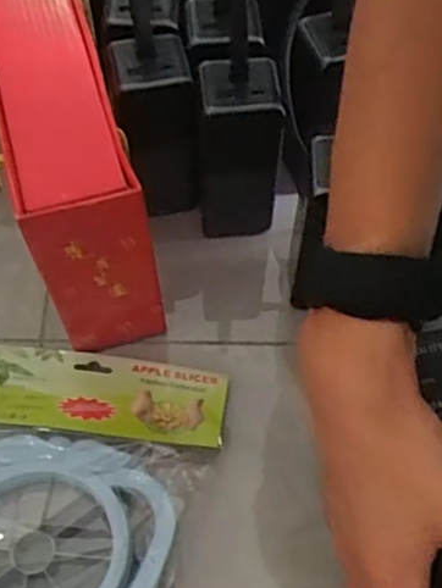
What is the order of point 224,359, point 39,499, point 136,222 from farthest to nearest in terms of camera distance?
point 224,359 > point 39,499 > point 136,222

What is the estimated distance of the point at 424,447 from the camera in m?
0.295

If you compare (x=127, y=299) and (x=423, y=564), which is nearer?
(x=423, y=564)

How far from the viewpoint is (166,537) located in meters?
0.401

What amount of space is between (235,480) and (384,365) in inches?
7.27

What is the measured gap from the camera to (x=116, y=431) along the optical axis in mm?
464

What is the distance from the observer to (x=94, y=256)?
1.389 feet

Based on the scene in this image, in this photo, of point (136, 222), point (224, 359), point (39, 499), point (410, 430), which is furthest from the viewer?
point (224, 359)

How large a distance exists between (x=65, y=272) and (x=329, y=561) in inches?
9.38

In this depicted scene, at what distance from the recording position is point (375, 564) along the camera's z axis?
31.2cm

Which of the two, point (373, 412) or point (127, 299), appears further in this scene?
point (127, 299)

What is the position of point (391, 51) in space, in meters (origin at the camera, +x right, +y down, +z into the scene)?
(0.068, -0.097, 0.299)

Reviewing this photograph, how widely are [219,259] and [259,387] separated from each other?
0.413ft

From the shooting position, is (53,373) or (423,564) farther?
(53,373)

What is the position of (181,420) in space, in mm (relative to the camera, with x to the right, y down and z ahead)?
(-26, 83, 473)

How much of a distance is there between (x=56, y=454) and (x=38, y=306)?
0.416 feet

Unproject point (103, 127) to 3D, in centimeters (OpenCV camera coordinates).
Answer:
(-7.1, -10.0, 44.8)

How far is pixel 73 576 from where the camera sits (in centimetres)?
41.1

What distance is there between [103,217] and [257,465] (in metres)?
0.184

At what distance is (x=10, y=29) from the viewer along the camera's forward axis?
1.482ft

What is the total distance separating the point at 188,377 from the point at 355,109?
240 millimetres

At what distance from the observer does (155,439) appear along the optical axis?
46.2 cm

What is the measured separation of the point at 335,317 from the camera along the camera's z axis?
0.307 metres
